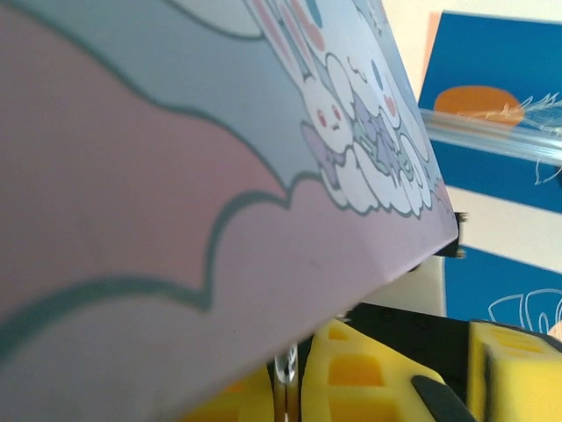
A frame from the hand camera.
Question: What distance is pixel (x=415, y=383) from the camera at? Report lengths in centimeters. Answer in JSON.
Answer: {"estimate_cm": 6}

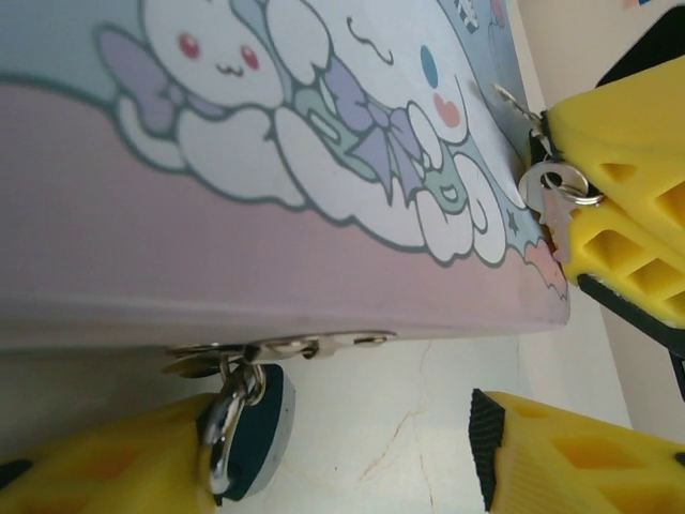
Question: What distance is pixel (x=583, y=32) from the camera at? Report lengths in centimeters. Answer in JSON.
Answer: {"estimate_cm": 57}

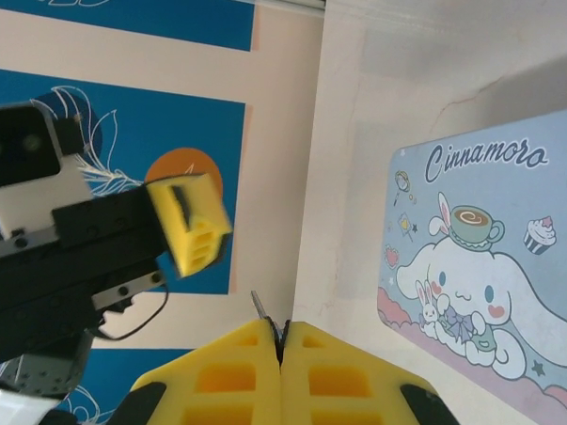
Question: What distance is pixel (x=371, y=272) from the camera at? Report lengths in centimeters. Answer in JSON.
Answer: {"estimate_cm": 45}

